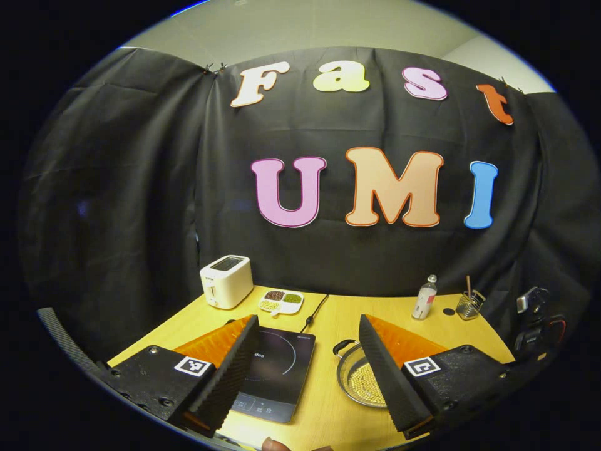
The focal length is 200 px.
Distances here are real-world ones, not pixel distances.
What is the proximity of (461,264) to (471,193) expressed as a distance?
0.328 meters

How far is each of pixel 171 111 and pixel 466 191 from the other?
1.306 meters

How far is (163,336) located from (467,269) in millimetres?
1144

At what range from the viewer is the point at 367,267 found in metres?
0.718

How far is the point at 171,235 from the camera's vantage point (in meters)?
0.773

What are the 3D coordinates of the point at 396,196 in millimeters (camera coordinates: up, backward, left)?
(115, -626, -329)

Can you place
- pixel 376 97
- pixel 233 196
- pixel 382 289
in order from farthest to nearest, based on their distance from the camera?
pixel 233 196
pixel 382 289
pixel 376 97

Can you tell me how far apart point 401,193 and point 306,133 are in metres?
0.433

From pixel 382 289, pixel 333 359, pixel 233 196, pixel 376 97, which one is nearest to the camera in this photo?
pixel 333 359

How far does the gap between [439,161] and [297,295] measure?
78.3 centimetres

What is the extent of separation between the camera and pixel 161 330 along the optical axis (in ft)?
1.457

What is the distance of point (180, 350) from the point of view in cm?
8.0

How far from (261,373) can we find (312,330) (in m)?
0.258

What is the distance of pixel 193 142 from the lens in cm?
80.7

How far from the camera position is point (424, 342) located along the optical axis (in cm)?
8.4

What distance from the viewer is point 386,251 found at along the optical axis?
68.3 centimetres

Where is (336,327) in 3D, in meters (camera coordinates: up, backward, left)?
(-0.370, -0.558, -0.112)

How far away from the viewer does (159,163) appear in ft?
2.206

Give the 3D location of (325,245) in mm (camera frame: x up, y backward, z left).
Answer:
(-85, -753, -96)

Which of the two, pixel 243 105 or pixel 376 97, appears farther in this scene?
pixel 243 105

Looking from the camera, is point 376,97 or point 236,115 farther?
point 236,115

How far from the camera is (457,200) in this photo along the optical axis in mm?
554

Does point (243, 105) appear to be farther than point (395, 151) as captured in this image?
Yes
